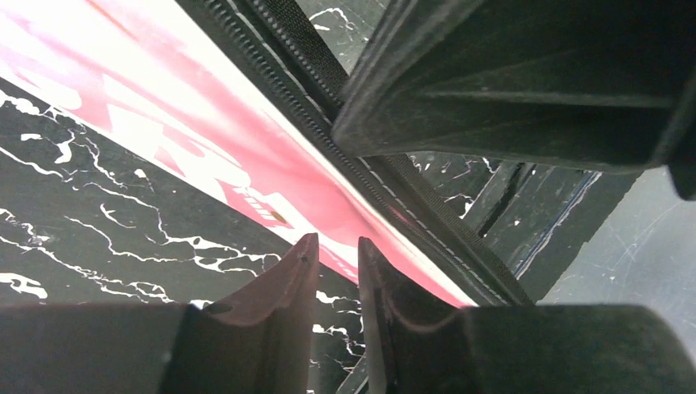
Quick one: depth of point x=509, y=240? Give it in millimeters. Answer: 363
what is distance of point x=495, y=226 to the camera
Give it in millimeters. Answer: 353
From this vantage point, how far off is point x=523, y=258? Give it in millimeters. Answer: 373
Which is closer: point x=435, y=27, point x=526, y=269? Answer: point x=435, y=27
What depth does the camera see point x=552, y=281 at? Give it in millimeters. Answer: 393
How much distance lies between point x=509, y=240 and point x=495, y=226, point to point? Give it in millimeters. Answer: 26
How far is point x=366, y=148 from me, looking through this camera? Give it in millimeters. Answer: 109
